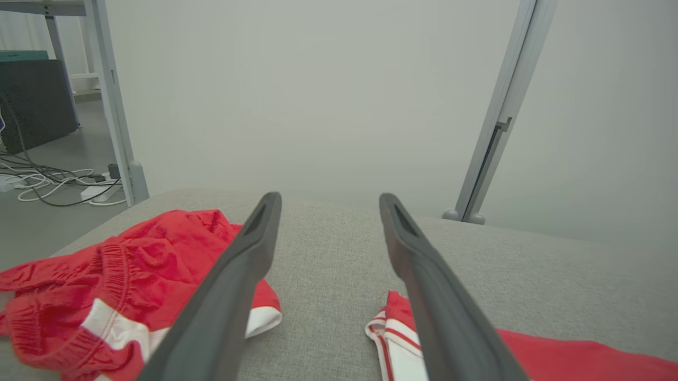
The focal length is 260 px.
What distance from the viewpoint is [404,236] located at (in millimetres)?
81

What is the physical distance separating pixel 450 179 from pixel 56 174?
1.632 metres

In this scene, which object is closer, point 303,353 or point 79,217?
point 303,353

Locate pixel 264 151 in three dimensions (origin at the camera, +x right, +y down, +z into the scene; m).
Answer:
(-0.207, -0.092, 0.715)

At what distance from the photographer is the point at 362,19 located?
0.555 meters

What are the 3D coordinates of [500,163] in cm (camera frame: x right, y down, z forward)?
(39.9, -5.2, 63.4)

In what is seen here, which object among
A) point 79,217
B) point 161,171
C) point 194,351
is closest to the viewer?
point 194,351

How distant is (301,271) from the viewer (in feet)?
0.897

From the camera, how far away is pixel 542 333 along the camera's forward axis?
227 millimetres

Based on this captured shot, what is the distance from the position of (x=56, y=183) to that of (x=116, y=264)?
136.1 centimetres

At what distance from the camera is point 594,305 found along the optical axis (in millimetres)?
263

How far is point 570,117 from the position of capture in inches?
22.33

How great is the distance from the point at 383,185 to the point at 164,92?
2.110ft

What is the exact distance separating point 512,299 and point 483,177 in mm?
465

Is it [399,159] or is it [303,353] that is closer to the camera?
[303,353]

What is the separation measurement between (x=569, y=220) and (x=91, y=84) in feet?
12.369

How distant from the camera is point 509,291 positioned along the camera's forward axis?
0.273 meters

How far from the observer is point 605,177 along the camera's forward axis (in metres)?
0.605

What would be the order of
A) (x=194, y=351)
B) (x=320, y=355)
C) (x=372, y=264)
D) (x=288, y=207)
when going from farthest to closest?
1. (x=288, y=207)
2. (x=372, y=264)
3. (x=320, y=355)
4. (x=194, y=351)

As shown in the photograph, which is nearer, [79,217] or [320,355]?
[320,355]

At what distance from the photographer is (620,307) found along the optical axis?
26.2 cm

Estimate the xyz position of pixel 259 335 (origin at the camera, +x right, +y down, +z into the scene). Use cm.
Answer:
(-6.4, 12.2, 20.7)

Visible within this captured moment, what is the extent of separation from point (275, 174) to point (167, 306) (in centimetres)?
56.3
